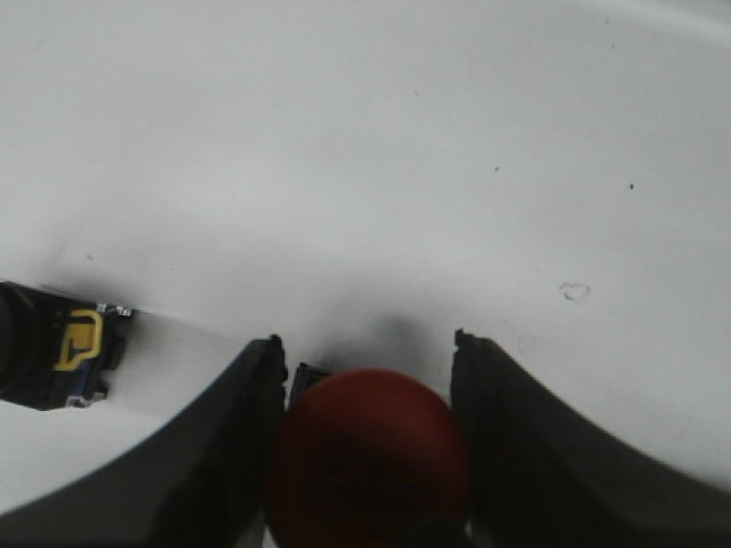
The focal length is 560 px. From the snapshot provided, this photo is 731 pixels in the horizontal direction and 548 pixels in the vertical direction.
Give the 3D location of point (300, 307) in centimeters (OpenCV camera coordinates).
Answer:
(-2.1, 1.9, 18.4)

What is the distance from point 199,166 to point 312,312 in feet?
0.209

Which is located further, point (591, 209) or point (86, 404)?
point (591, 209)

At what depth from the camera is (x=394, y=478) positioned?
0.097 meters

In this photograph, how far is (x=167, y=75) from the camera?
0.200 metres

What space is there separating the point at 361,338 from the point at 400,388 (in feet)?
0.253

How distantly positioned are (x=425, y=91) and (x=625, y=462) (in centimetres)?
15.4

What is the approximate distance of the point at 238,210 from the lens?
19.0 centimetres

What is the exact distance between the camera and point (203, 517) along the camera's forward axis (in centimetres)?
6.0

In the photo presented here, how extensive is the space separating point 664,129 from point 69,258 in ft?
0.671

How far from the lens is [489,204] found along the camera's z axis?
0.624ft

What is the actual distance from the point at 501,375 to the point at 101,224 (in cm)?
14.9

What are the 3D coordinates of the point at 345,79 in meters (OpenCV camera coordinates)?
(-0.007, -0.061, 0.199)

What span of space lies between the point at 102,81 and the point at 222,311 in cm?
9.2

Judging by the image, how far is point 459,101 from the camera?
0.647 ft

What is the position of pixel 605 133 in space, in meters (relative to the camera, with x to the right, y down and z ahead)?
(0.082, -0.040, 0.195)

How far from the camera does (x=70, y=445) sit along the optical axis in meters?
0.176

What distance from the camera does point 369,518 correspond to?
0.095 m

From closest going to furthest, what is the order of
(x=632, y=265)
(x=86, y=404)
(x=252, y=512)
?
(x=252, y=512), (x=86, y=404), (x=632, y=265)

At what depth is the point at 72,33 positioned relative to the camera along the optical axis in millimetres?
203

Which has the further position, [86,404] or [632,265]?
[632,265]

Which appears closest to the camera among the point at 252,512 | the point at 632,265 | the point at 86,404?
the point at 252,512
